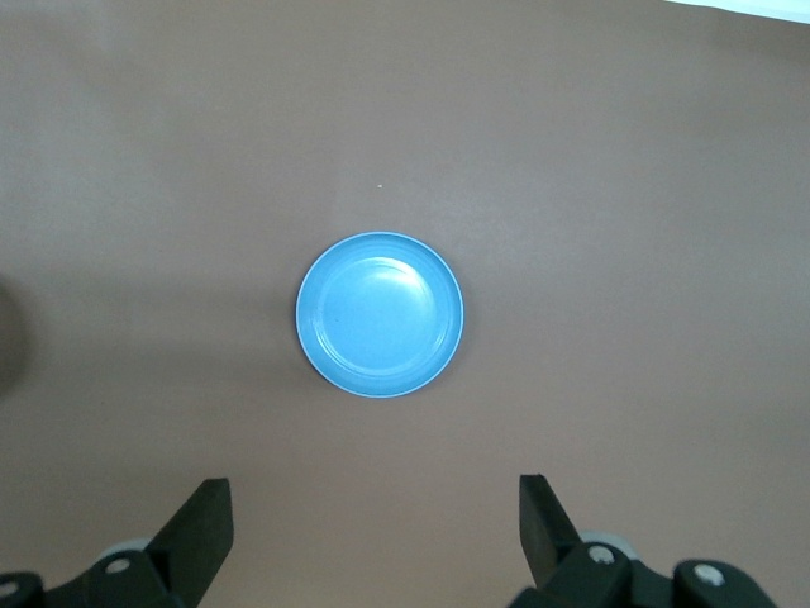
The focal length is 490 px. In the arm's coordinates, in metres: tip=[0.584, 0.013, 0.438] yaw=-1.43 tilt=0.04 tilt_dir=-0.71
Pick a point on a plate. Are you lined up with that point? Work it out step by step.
Plate: pixel (381, 304)
Spot straight below the gripper: (384, 323)
Gap right in the picture: about -0.004 m
Gap up in the picture: about 0.023 m
Picture right, in the arm's axes = (cos(yaw), sin(yaw)) = (cos(-1.43), sin(-1.43)) = (0.140, -0.990)
Picture up, in the arm's axes = (-sin(yaw), cos(yaw)) = (0.990, 0.140)
Move = gap right * picture right + gap up * picture up = -0.004 * (0.140, -0.990) + 0.023 * (0.990, 0.140) = (0.022, 0.007) m
Goal = tip + move = (0.584, 0.013) + (0.022, 0.007) = (0.606, 0.020) m
Distance to move = sqrt(0.022^2 + 0.007^2) = 0.023 m
Lined up (within 0.02 m)? 0.023 >= 0.02, so no
